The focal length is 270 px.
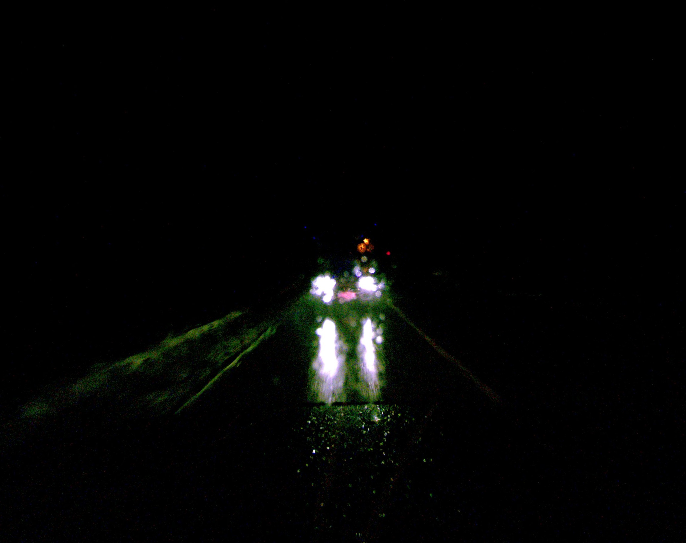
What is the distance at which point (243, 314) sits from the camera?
8651 millimetres

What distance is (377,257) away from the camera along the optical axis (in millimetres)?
67466

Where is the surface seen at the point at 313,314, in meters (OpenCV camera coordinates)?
(-1.00, 1.43, 9.09)

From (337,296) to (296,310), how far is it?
1.54 m

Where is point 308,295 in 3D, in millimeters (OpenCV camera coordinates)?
(-1687, 1185, 13387)

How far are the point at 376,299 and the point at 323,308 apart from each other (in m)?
2.74

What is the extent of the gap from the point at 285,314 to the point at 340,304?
187cm

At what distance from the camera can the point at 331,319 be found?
26.8 feet

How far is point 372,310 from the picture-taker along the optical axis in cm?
986

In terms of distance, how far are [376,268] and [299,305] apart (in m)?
41.4

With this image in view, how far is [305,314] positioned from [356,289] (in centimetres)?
219

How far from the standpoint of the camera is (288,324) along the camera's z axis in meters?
7.75

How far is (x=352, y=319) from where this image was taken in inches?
319

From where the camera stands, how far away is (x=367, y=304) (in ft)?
34.5

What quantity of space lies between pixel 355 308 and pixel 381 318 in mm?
1409

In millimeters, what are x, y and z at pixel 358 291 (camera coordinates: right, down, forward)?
(564, 749, 10045)

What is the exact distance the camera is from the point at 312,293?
14258 millimetres

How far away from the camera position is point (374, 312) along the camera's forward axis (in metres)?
8.99
